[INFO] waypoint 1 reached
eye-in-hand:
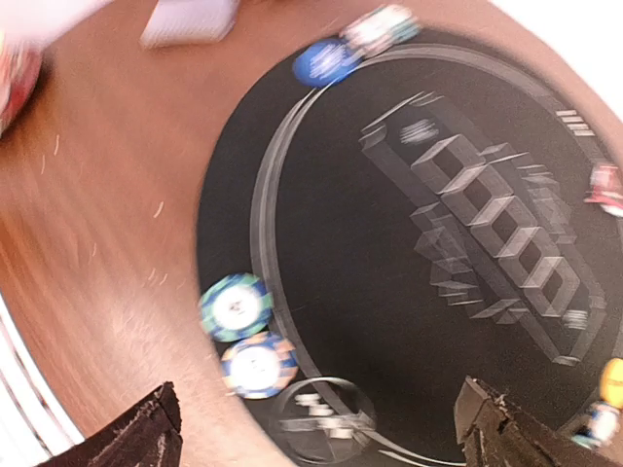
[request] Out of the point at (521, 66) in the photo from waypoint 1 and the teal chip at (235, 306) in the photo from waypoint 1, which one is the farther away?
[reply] point at (521, 66) in the photo from waypoint 1
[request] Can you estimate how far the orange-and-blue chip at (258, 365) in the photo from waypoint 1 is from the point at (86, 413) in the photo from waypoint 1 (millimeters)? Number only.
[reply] 142
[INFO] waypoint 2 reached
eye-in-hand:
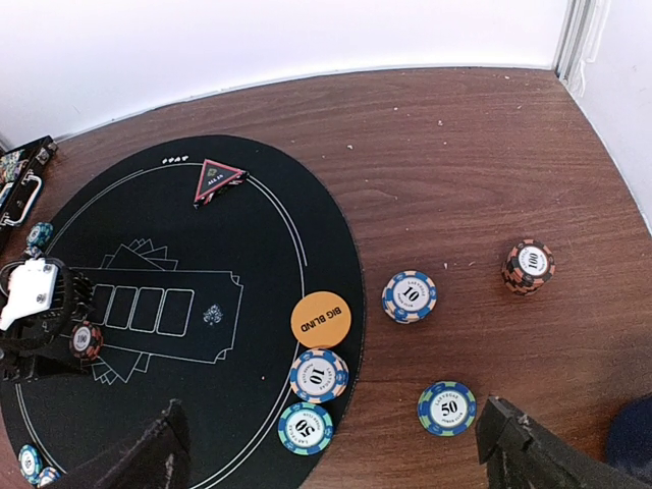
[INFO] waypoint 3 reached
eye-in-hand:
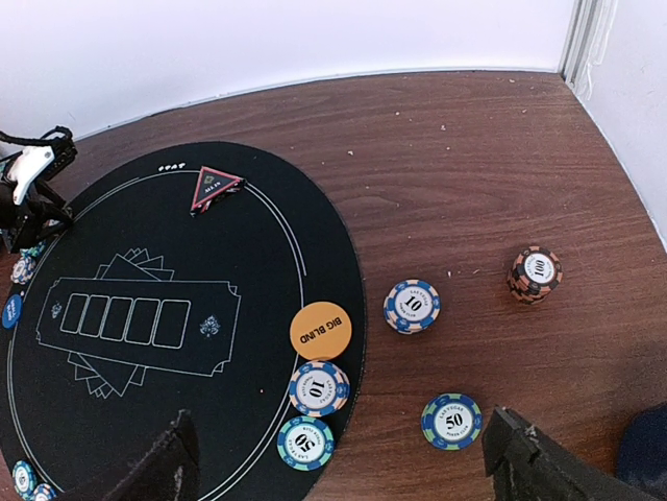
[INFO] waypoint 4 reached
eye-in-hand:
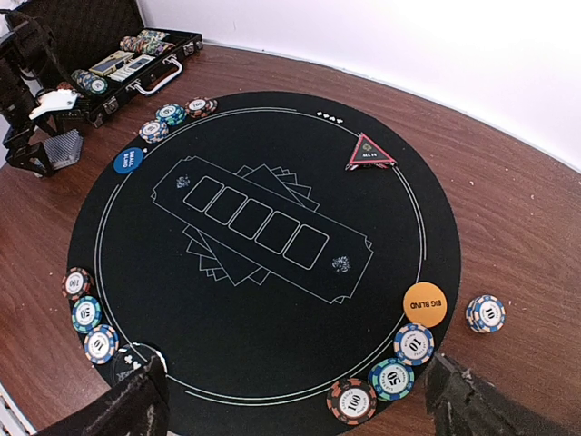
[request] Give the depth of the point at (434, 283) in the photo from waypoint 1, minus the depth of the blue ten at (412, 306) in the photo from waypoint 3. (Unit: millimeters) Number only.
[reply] -35
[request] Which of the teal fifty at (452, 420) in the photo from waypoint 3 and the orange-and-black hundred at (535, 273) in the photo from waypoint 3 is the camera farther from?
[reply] orange-and-black hundred
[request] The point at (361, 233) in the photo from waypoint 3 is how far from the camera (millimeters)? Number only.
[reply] 318
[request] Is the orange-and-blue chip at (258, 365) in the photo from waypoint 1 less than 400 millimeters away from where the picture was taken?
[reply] Yep
